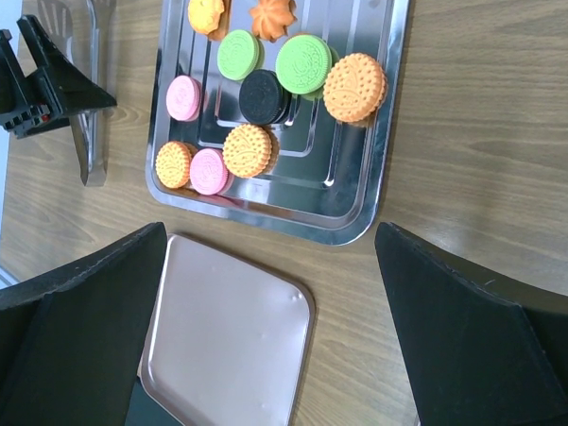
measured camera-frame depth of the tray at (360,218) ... 26.7 cm
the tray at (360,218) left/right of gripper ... Right
